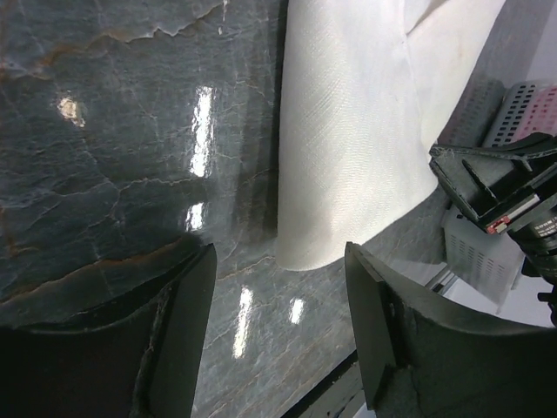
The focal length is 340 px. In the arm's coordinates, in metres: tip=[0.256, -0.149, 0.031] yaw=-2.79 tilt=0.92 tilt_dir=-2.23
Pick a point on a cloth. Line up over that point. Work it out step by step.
Cloth: at (378, 70)
Where the gripper would land: (240, 234)
Gap right in the image ≈ 0.089 m
Gap up in the image ≈ 0.069 m
Image right, in the arm's axes = (cos(yaw), sin(yaw)) = (cos(-2.79), sin(-2.79)) = (-0.939, -0.344)
Image up, in the arm's axes = (-sin(yaw), cos(yaw)) = (0.344, -0.939)
Move = gap right × image right + gap up × image up = 0.089 × (-0.939, -0.344) + 0.069 × (0.344, -0.939) = (-0.060, -0.095) m
Goal = tip + move = (0.256, -0.149) + (-0.060, -0.095) = (0.196, -0.244) m
Distance to move = √((-0.060)² + (-0.095)²) = 0.112 m
Lined up to begin with (within 0.02 m)? 0.112 ≥ 0.02, so no
